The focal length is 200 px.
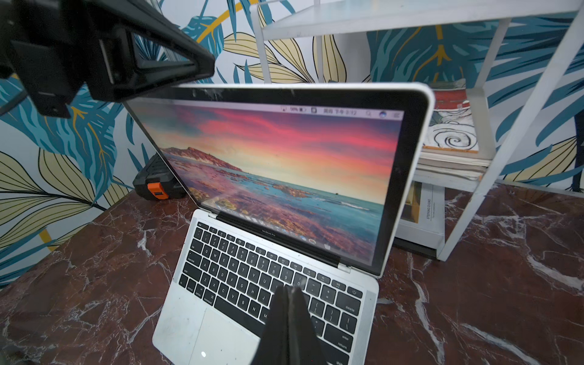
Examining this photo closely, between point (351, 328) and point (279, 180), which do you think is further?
point (351, 328)

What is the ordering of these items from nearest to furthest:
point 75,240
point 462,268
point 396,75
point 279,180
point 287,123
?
1. point 287,123
2. point 279,180
3. point 462,268
4. point 396,75
5. point 75,240

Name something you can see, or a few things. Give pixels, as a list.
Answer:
- keyboard (289, 288)

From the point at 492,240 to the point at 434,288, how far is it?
0.506 ft

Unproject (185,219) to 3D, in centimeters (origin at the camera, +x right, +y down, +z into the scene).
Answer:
(-26.5, 9.8, 53.4)

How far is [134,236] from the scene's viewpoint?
522 millimetres

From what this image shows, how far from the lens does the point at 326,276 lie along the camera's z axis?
0.259 m

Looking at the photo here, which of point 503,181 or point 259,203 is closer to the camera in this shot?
point 259,203

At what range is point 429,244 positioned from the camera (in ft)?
1.199

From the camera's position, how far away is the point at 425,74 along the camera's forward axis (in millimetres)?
444

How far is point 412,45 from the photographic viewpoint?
1.394 ft

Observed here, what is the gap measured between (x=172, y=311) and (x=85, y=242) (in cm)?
39.4

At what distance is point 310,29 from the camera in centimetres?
23.3

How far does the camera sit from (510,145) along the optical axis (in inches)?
8.26

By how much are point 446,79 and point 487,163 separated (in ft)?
0.949

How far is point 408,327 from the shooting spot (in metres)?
0.307

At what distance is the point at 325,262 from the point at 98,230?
633 mm

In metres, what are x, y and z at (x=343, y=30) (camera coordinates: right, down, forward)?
(0.060, -0.148, 0.218)
